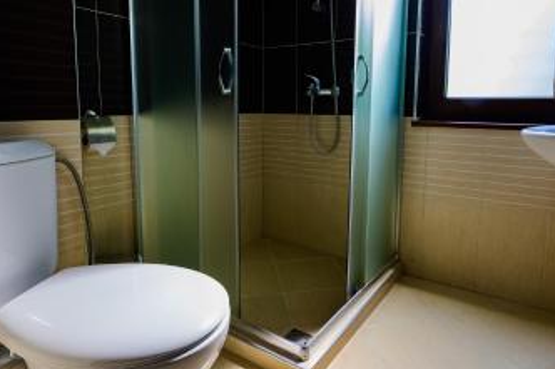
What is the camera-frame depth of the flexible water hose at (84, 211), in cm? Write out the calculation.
Edges: (61, 153), (95, 263)
Actual size across the line of sight ≈ 36.9 cm
Size in pixels = √((95 - 61)² + (263 - 153)²) = 115 px
Focal length ≈ 370 px
Depth = focal length × actual size / size in pixels = 370 × 36.9 / 115 = 118.7 cm
